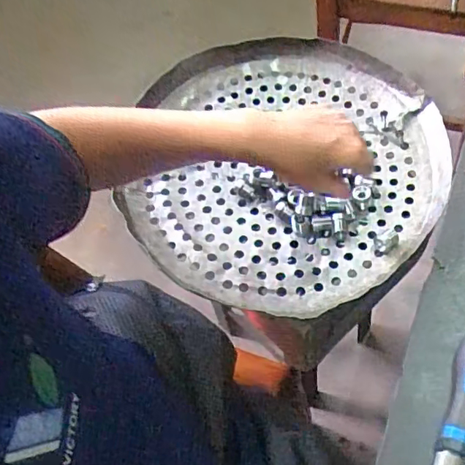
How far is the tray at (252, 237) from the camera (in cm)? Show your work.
Endpoints: (113, 191), (449, 191)
Actual span ~ 40.7 cm
Apparent span = 449 - 113 = 336 px
Focal length ~ 520 px
Depth = focal length * actual span / apparent span = 520 * 40.7 / 336 = 63.0 cm
